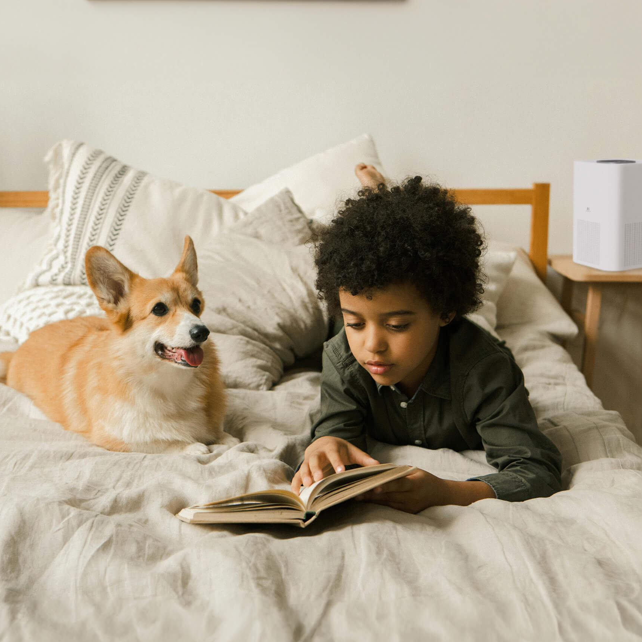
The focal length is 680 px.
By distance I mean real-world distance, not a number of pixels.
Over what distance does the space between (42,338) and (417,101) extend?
1522mm

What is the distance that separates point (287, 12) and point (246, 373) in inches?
57.5

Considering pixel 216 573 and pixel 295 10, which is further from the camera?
pixel 295 10

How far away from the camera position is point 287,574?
73 cm

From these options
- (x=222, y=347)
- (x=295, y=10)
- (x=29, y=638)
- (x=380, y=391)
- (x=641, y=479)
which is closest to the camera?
(x=29, y=638)

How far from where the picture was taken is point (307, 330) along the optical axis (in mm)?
1604

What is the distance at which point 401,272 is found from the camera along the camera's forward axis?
1014mm

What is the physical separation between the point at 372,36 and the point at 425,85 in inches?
9.5

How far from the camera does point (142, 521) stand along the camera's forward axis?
2.86 feet

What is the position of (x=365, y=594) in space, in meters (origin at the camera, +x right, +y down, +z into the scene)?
(0.05, 0.28, 0.70)

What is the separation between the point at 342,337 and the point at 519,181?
1.45 m

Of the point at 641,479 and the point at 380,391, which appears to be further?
the point at 380,391

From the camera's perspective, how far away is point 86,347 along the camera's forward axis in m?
1.33

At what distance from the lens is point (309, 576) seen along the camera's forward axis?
73 cm

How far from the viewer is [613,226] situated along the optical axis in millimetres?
2030

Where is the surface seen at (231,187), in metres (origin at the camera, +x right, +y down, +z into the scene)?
(-0.32, -0.48, 2.45)

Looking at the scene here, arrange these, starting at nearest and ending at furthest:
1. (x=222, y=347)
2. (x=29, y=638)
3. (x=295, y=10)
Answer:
(x=29, y=638) → (x=222, y=347) → (x=295, y=10)

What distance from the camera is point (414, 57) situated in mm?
2362

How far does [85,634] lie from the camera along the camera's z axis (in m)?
0.65

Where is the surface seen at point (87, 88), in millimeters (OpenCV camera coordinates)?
(-819, -816, 2416)

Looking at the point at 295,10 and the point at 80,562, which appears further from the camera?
the point at 295,10

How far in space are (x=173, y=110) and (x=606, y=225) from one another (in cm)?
148

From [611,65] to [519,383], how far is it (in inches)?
66.7
